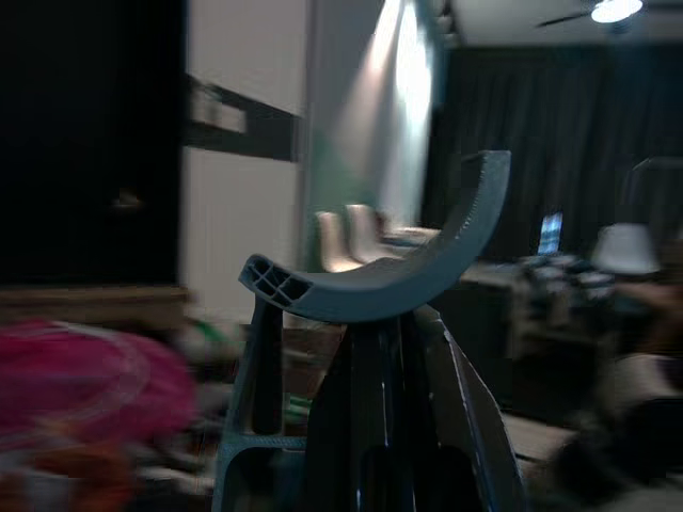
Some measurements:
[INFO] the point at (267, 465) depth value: 8.3 cm
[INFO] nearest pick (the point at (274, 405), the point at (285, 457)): The point at (285, 457)
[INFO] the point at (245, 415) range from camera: 9.4 cm
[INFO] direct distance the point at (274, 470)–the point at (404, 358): 3.2 cm
